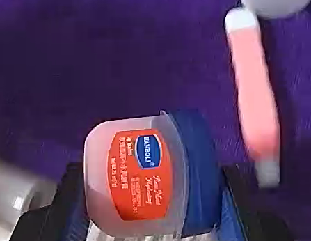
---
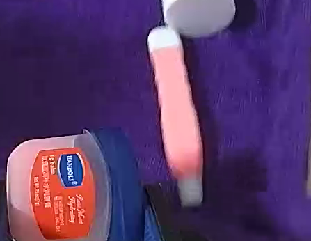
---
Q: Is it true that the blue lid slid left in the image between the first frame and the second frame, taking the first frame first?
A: yes
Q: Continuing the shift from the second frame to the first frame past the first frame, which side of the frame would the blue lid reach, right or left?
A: right
